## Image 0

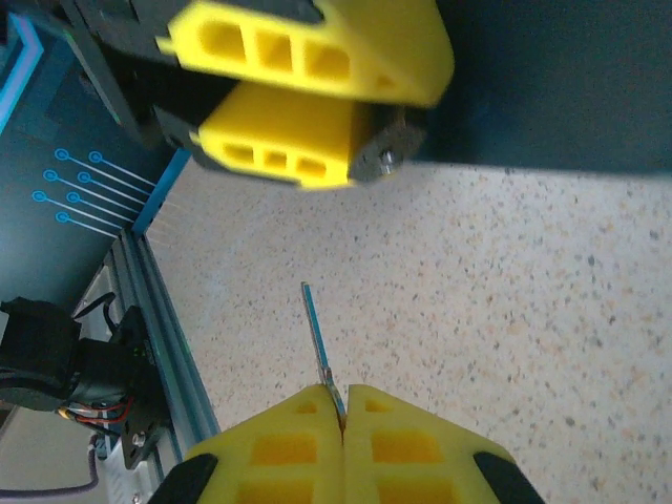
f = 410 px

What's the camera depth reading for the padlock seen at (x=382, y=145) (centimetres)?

10.7 centimeters.

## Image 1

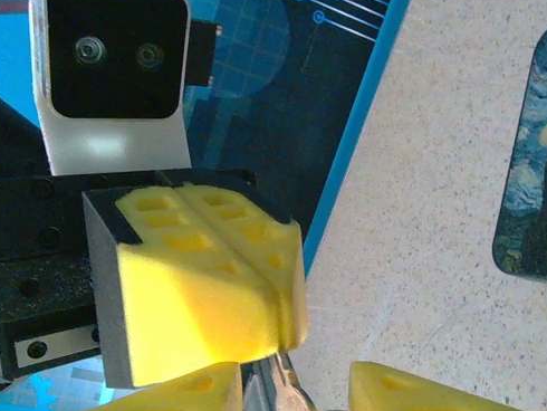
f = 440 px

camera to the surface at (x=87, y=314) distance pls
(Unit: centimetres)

15.2 centimeters.

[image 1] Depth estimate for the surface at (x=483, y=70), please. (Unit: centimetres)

38.1 centimeters.

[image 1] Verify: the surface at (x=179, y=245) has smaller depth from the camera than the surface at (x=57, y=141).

Yes.

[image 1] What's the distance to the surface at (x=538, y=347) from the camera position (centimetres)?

25.2 centimeters.

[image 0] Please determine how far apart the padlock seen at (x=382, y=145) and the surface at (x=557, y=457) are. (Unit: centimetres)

15.9 centimeters.

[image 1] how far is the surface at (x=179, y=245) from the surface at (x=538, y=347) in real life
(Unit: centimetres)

24.5 centimeters.

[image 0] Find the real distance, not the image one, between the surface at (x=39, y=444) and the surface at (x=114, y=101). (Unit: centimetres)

70.0 centimeters.

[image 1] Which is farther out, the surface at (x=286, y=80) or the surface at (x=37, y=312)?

The surface at (x=286, y=80).

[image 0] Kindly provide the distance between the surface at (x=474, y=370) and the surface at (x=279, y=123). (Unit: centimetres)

16.0 centimeters.

